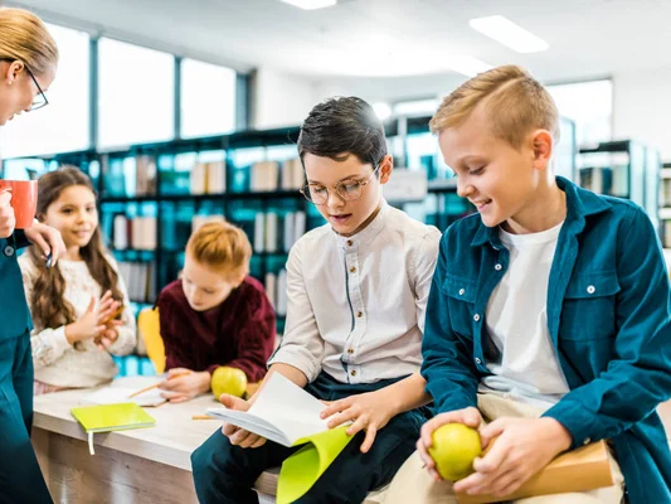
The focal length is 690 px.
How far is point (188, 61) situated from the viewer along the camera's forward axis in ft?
27.4

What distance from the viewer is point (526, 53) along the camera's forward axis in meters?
8.20

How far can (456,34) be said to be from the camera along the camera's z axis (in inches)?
294

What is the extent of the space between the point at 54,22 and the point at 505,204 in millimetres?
6628

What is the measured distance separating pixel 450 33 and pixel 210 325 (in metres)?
5.97

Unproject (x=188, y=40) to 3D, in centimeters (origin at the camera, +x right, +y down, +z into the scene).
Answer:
(-168, -240, 789)

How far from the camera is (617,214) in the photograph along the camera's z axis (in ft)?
4.21

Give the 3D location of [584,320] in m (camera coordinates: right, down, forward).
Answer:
(0.45, 0.12, 1.26)

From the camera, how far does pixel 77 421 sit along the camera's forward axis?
73.2 inches

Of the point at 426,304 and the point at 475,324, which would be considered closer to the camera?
the point at 475,324

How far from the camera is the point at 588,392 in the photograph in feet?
3.81

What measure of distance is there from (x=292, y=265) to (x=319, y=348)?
0.23 meters

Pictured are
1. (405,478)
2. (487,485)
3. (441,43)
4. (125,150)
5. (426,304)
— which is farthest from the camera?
(441,43)

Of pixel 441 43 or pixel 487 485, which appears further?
pixel 441 43

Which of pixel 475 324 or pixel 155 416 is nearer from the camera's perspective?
pixel 475 324

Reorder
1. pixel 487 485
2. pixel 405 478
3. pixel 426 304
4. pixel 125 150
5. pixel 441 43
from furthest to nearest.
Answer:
pixel 441 43 → pixel 125 150 → pixel 426 304 → pixel 405 478 → pixel 487 485

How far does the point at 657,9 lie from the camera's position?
21.2 feet

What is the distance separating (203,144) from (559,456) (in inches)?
192

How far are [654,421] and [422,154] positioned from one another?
337cm

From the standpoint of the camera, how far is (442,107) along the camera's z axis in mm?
1303

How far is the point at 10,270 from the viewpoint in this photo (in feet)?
5.71

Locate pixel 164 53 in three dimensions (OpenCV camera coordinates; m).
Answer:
(-1.99, -2.31, 8.04)

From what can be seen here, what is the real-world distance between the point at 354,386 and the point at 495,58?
24.4ft
